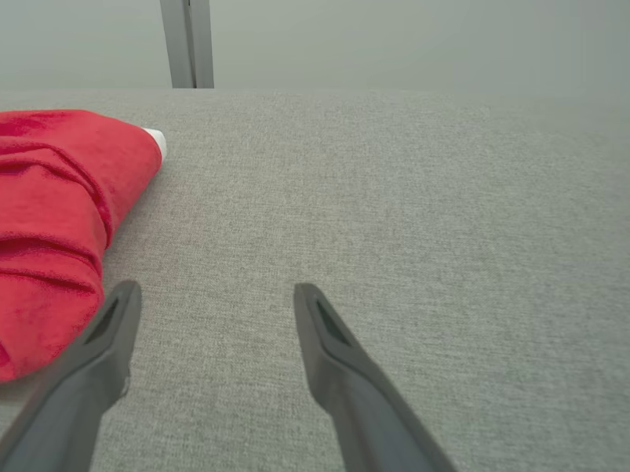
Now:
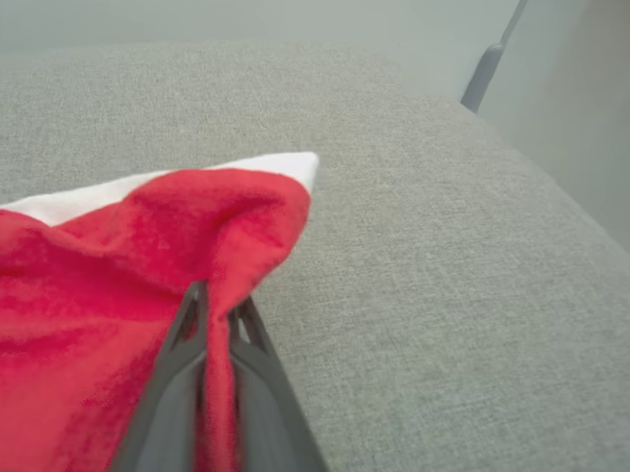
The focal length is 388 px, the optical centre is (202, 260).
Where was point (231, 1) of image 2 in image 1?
[476, 50]
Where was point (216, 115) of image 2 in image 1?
[545, 181]
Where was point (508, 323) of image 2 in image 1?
out of view
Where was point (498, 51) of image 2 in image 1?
out of view
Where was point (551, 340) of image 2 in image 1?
out of view
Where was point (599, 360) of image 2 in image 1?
out of view
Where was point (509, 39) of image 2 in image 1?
out of view
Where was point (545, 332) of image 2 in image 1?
out of view
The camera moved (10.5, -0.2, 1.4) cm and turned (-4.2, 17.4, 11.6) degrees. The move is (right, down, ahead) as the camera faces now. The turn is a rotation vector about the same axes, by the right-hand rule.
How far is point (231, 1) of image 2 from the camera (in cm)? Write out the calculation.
Same point in image 1: (476, 50)
Lens distortion: too large to triangulate
Depth ~ 60.1 cm
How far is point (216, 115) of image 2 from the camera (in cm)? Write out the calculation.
Same point in image 1: (545, 181)
Lens distortion: too large to triangulate
Depth ~ 25.6 cm
